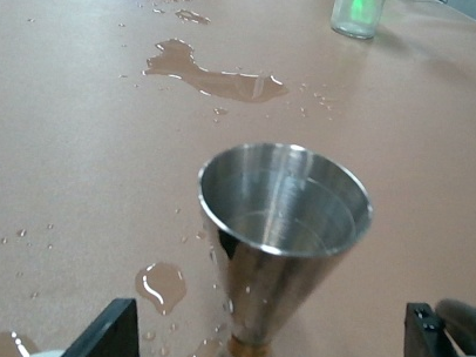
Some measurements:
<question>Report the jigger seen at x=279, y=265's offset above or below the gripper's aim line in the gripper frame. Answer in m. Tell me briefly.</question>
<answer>Estimate: 0.039 meters up.</answer>
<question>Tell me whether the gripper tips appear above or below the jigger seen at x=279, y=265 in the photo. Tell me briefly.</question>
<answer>In the photo, the gripper tips are below the jigger seen at x=279, y=265.</answer>
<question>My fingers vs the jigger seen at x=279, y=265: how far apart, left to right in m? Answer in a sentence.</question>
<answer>It's 0.005 meters to the right.</answer>
